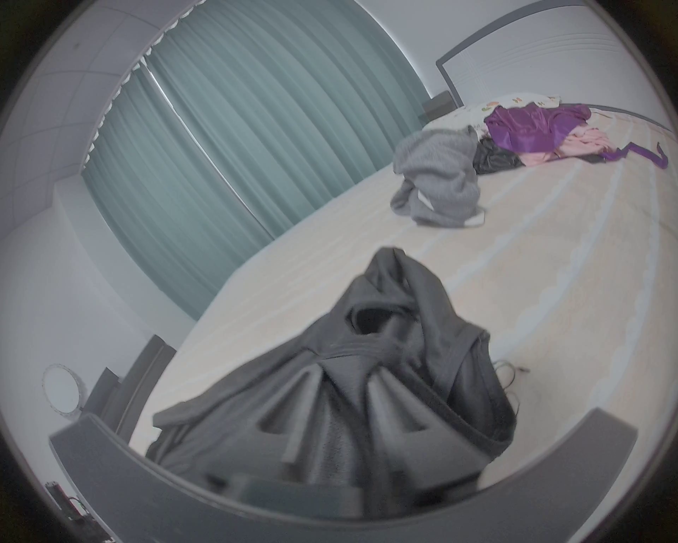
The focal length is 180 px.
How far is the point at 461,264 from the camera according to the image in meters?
0.169

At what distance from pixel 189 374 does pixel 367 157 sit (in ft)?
5.063

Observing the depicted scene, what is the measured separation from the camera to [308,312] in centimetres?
27.1

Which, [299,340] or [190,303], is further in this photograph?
[190,303]

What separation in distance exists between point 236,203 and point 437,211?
151.4 centimetres

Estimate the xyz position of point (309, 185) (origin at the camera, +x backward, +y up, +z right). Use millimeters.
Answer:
(-1297, 649, -222)

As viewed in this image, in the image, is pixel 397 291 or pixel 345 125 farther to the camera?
pixel 345 125

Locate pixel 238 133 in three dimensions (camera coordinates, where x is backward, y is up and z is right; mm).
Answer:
(-1039, 1015, -737)

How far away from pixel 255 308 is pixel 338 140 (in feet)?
4.212

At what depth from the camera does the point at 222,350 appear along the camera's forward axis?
13.58 inches

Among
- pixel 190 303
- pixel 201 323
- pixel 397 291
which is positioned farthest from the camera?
pixel 190 303

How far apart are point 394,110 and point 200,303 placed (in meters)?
2.677

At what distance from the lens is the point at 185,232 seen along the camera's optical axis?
4.474 feet

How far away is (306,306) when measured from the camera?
0.287m

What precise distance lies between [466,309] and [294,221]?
144.3cm

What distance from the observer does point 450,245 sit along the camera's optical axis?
20.0 centimetres

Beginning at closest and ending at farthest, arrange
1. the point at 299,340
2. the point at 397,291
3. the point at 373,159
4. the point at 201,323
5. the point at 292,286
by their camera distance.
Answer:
the point at 397,291 → the point at 299,340 → the point at 292,286 → the point at 201,323 → the point at 373,159

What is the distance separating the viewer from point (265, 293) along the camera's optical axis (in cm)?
44.8

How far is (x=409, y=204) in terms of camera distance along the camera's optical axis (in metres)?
0.293

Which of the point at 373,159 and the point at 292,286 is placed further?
the point at 373,159

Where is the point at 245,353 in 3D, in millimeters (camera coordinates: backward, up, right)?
(-278, -140, -160)

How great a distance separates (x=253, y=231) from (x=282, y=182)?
1.550 feet

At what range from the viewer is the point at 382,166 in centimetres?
127.3
